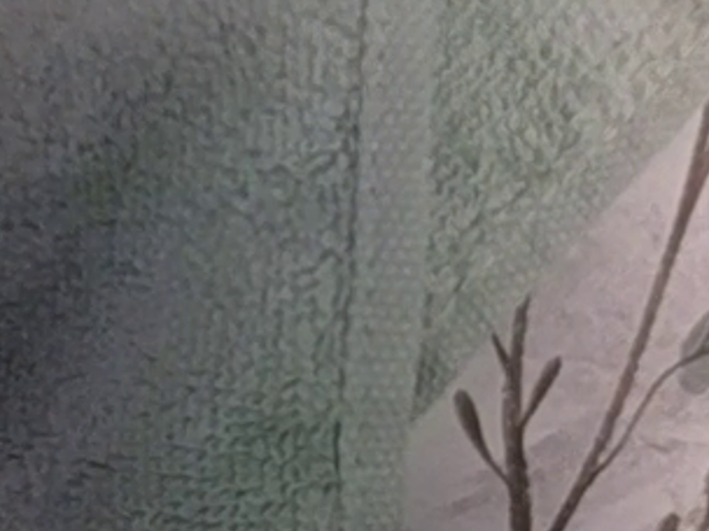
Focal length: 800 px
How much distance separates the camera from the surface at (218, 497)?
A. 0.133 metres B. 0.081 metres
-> B
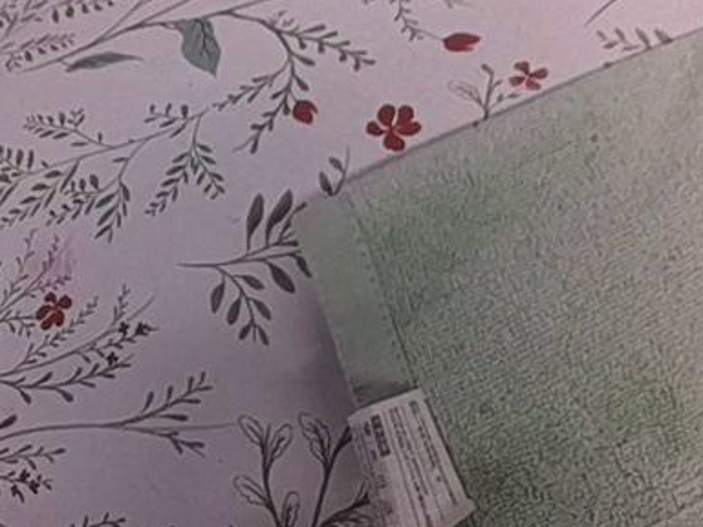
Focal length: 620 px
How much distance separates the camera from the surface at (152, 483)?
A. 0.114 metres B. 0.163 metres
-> B
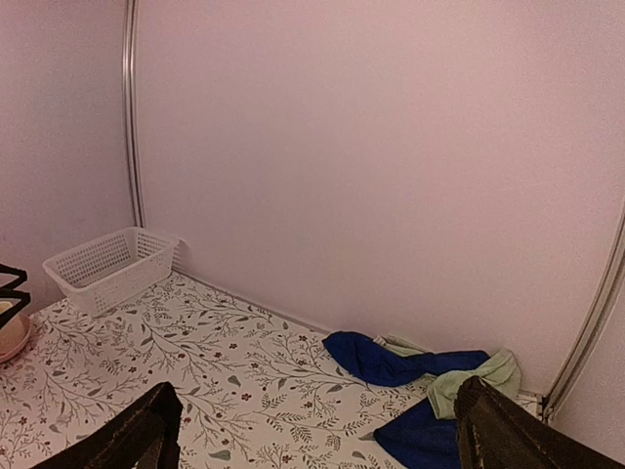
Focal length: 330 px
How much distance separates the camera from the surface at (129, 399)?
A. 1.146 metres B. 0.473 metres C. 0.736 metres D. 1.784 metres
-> B
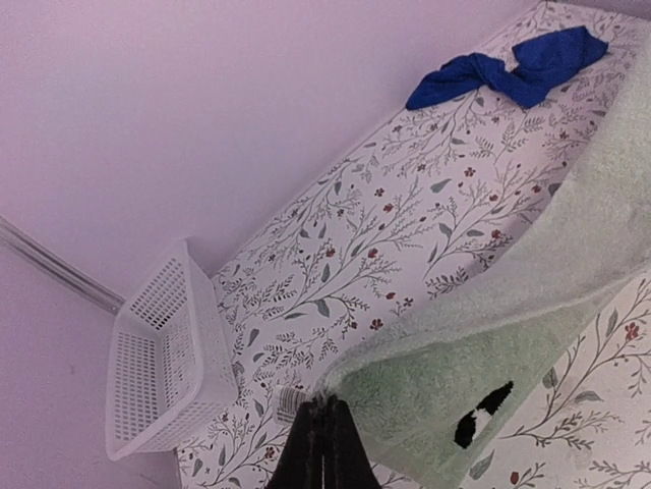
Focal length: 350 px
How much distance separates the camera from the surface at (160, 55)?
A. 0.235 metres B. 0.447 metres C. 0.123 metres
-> B
